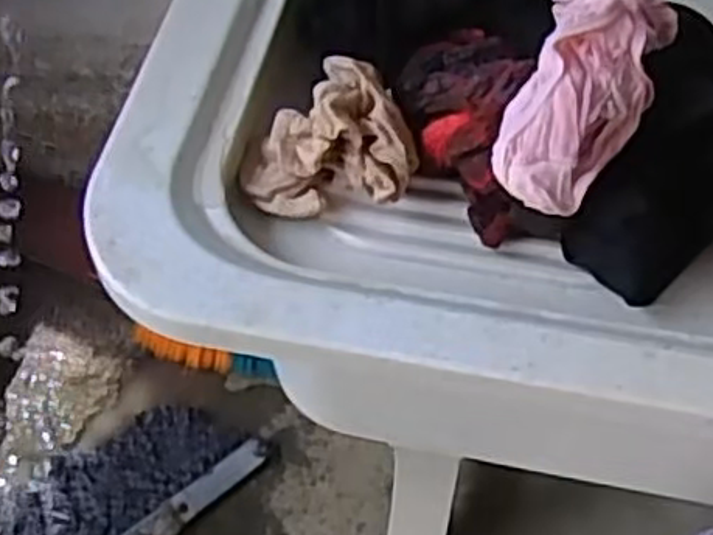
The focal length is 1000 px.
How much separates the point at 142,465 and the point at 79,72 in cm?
49.7

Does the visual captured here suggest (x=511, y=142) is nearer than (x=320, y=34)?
Yes

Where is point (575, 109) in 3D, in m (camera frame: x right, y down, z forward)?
(0.106, -0.076, 0.477)

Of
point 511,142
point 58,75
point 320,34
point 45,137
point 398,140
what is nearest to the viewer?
point 511,142

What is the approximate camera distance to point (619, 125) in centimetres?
49.1

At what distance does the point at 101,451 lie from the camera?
129.5 centimetres

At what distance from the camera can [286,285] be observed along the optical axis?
49.4 cm

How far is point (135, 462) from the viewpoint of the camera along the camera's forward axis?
127.8cm

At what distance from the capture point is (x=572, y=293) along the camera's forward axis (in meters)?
0.519

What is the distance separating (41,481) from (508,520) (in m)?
0.582

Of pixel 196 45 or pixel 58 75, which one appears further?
pixel 58 75

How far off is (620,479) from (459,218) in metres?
0.242

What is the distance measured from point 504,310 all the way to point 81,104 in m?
0.942

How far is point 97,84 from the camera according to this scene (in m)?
1.244

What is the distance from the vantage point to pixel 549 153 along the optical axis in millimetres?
473

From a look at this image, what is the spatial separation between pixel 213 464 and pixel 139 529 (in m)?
0.122

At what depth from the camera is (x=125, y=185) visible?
0.525m

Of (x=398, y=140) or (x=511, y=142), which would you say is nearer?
(x=511, y=142)

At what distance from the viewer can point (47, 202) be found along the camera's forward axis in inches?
56.28

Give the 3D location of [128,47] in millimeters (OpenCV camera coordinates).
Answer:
(-273, -263, 1186)

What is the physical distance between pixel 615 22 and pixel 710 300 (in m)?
0.152

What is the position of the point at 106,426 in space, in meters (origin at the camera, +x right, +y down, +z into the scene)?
(-0.325, 0.207, 1.316)

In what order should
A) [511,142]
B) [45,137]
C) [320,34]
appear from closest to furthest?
[511,142]
[320,34]
[45,137]
